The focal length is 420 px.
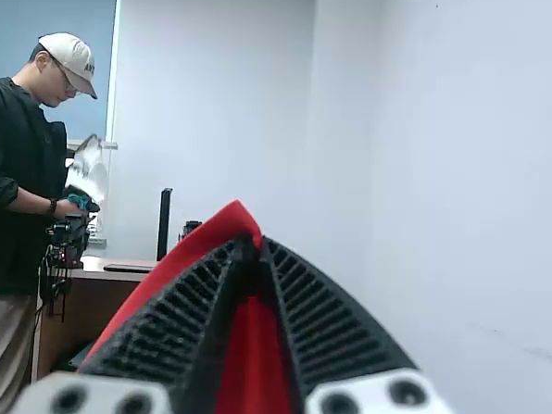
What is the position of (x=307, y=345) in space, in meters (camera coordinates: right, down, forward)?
(0.007, 0.030, 0.092)

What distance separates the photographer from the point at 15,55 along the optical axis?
2.319 meters

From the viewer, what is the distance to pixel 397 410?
73mm

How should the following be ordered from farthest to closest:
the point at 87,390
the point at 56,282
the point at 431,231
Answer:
1. the point at 56,282
2. the point at 431,231
3. the point at 87,390

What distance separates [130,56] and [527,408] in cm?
198.9

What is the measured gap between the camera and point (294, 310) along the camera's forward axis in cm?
10.2

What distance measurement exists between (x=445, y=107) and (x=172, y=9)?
1561 millimetres

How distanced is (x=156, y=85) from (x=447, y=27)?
1.430 m

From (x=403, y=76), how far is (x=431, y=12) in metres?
0.149

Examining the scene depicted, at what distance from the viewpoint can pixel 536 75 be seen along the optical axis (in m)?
0.657

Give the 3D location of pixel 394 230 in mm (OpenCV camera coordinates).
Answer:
(284, 56, 1022)

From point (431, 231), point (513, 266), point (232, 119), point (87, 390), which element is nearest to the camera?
point (87, 390)

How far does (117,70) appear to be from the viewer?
1.968 metres

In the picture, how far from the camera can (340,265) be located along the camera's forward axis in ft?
4.072

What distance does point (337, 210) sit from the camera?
1262 millimetres

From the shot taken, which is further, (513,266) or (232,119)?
(232,119)

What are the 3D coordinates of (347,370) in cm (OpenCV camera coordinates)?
(1.4, 3.3, 8.6)

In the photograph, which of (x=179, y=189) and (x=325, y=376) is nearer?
(x=325, y=376)

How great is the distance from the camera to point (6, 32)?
232.2 centimetres

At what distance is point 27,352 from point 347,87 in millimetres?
1223

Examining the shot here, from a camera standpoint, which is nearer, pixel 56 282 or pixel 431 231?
pixel 431 231

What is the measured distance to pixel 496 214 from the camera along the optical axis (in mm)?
716

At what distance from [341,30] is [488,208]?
2.594 ft
